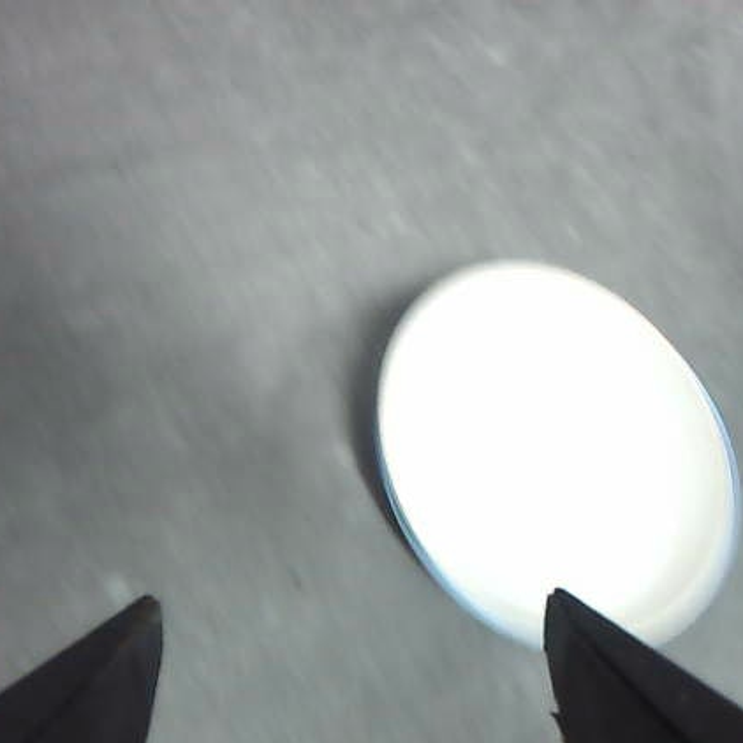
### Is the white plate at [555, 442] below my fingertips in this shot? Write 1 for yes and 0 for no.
0

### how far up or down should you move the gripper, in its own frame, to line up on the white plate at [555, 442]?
down: 91 millimeters

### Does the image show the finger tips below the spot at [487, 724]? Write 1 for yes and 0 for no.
0

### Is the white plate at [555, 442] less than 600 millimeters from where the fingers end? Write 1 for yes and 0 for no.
1

